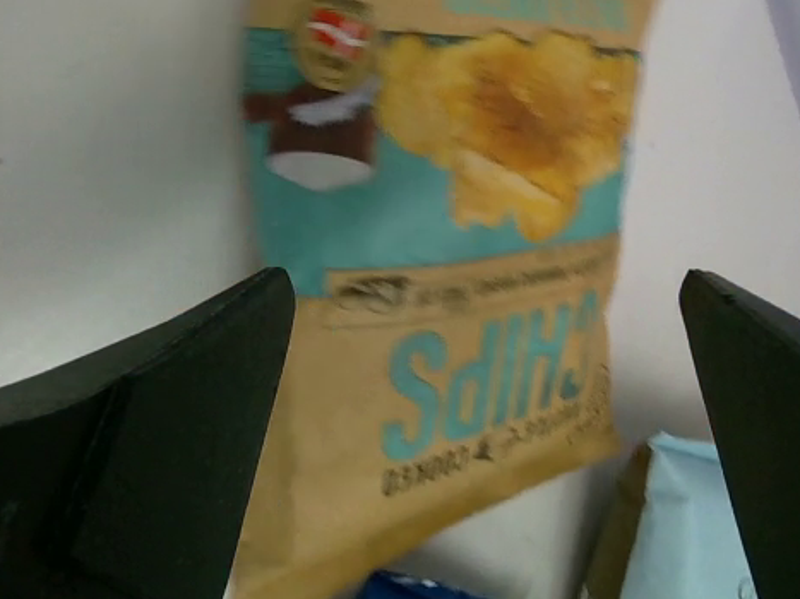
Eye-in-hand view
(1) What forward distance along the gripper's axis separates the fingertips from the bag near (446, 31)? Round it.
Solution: 4 in.
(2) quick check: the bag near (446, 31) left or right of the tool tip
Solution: Left.
